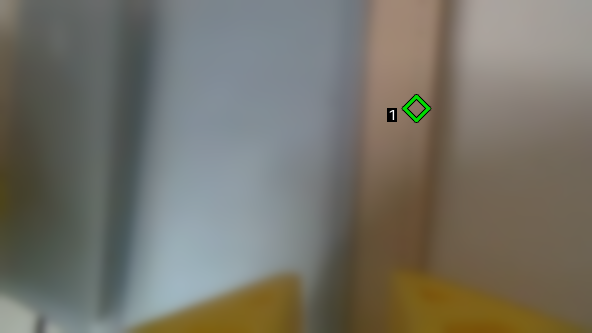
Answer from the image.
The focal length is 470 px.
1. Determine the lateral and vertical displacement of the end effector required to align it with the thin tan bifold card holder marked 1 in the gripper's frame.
In its own frame, the gripper should go toward the thin tan bifold card holder marked 1 by 1.4 centimeters right and 3.4 centimeters up.
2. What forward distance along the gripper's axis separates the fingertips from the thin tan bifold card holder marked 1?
The approach depth from the fingertips to the thin tan bifold card holder marked 1 is about 1.6 centimeters.
